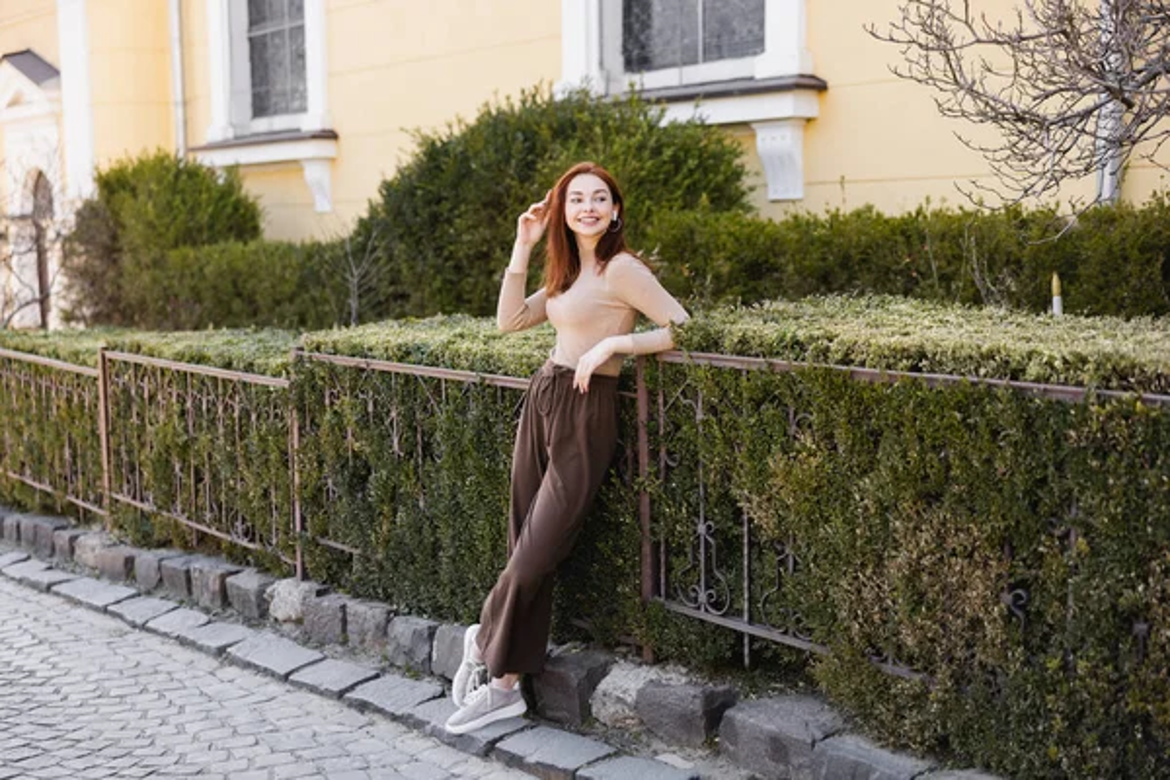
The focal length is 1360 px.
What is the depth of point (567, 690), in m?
5.10
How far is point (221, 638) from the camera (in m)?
6.59
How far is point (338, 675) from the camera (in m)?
5.86
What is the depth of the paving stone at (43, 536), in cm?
864.8
